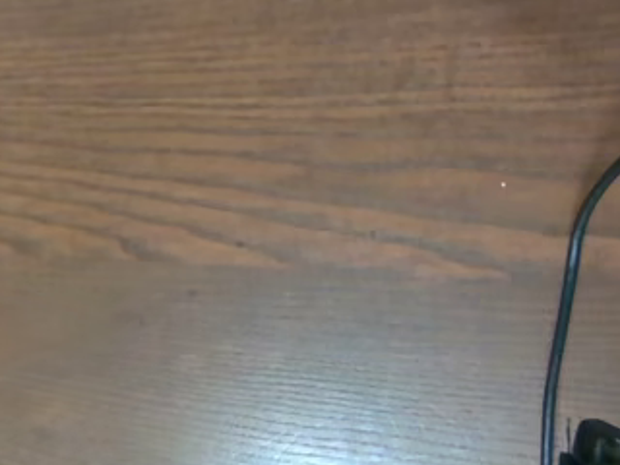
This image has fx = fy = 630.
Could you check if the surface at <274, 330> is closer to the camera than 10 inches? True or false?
false
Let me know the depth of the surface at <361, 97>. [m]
0.328 metres
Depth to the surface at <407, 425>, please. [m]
0.317 metres
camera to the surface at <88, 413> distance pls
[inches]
14.3 inches
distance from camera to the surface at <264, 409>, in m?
0.336 metres
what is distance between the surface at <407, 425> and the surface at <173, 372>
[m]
0.131 metres
